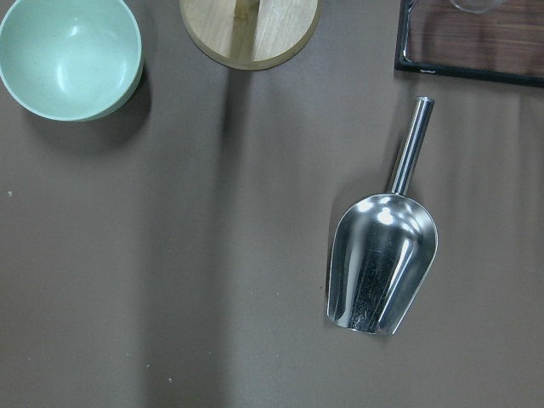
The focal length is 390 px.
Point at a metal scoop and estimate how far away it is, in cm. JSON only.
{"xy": [386, 237], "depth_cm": 38.3}
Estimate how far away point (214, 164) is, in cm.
41.4
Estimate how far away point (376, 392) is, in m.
0.41
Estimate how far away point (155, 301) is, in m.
0.41
